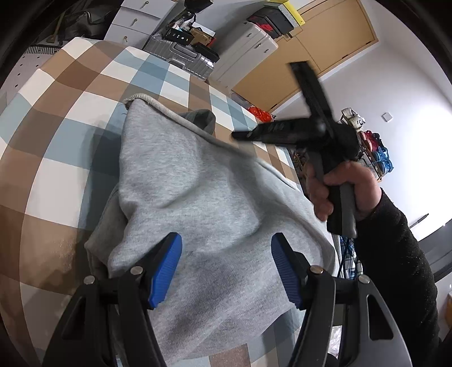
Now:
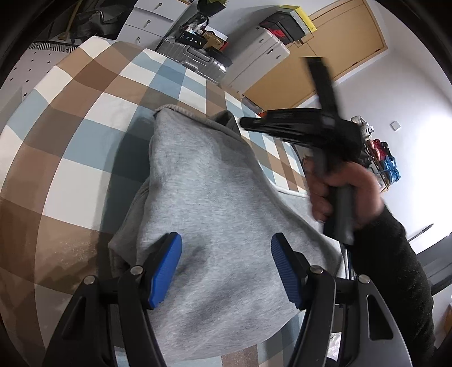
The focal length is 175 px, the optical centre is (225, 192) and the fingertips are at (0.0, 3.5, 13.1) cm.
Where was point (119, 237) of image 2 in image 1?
[95, 236]
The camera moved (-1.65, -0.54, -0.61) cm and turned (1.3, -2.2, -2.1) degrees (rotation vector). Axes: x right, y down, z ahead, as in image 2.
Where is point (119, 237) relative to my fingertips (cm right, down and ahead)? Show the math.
Match in image 1: (95, 236)
Lens distortion: too large to triangulate
Depth ≈ 11.3 cm
Right of the camera ≈ -8.1 cm
Down from the camera ≈ 3.4 cm
From the fingertips = (right, down, depth) − fingertips = (-8.1, 3.4, 11.3) − (0.0, 3.5, 13.1) = (-8.1, -0.1, -1.8) cm
Between the fingers? no
